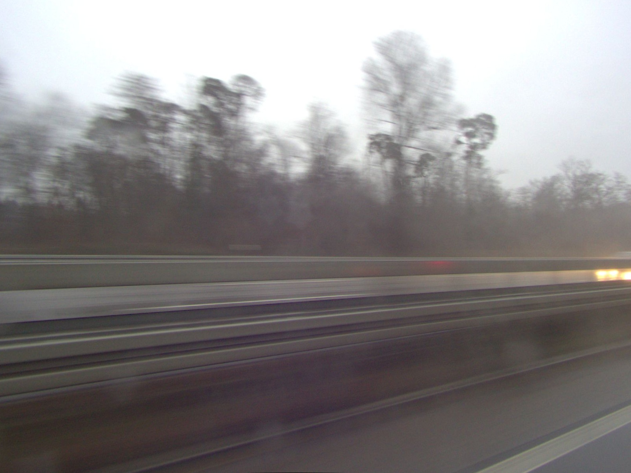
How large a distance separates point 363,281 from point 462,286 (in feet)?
8.86

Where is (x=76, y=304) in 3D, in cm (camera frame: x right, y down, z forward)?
(-179, 48, 282)

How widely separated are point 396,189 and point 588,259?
38068mm

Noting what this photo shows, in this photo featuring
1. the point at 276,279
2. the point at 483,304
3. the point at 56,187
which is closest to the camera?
the point at 276,279

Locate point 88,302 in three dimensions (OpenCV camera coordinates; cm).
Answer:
(-171, 48, 284)

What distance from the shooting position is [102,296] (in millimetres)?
2882

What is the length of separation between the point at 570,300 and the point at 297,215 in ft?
102

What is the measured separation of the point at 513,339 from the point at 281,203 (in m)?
54.0

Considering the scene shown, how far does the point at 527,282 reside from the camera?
670 cm

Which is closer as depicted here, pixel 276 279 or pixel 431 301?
pixel 276 279

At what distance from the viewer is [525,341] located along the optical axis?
209 inches

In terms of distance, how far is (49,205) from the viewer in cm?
3295

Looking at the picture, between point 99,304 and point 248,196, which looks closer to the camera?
point 99,304

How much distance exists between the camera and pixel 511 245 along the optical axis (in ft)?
173

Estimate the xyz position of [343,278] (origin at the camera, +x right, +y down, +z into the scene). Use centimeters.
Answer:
(30, 44, 426)

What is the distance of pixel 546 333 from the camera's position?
5.75 metres

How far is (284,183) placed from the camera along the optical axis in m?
59.2

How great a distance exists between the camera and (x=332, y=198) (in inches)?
1433

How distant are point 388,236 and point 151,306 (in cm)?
3678

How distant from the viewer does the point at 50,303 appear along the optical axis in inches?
109

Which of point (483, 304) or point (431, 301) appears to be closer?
point (431, 301)

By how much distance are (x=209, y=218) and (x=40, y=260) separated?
31412 mm

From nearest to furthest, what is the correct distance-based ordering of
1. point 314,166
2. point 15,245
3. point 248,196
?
point 15,245 < point 248,196 < point 314,166
